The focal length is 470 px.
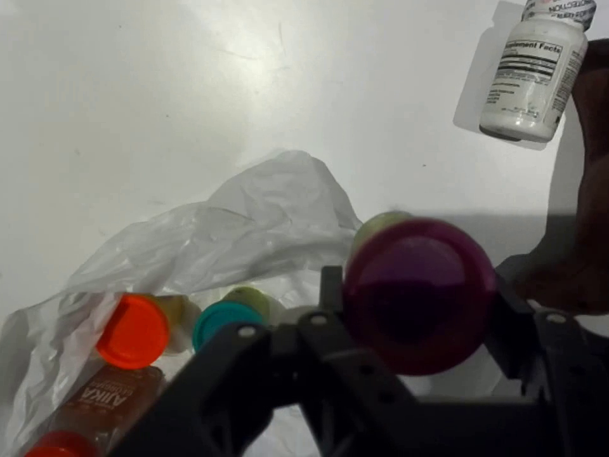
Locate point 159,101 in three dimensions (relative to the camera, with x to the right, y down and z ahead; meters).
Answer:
(-0.103, -0.090, 0.336)

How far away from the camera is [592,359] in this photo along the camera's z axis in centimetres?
9.7

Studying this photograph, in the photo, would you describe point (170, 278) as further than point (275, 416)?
No

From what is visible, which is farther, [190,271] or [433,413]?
[190,271]

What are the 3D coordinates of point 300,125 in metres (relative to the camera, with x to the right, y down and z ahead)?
(-0.003, -0.073, 0.331)

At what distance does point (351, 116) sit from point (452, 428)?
10.60 inches

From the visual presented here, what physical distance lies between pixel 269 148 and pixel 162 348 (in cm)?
15.5

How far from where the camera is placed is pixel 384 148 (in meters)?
0.33

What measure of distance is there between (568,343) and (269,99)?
26.5 cm

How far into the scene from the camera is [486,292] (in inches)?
5.75

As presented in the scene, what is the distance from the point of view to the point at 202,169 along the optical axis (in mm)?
343

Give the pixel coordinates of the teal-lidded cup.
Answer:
(222, 320)

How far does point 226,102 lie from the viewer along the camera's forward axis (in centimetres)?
33.2

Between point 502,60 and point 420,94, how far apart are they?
2.19 inches

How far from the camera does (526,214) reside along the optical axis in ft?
1.09

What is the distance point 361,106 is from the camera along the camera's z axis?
0.33m

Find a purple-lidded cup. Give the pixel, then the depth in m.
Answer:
[417,289], 0.147 m

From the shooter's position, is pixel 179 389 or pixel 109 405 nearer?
pixel 179 389

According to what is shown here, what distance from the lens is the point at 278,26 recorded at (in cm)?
31.9
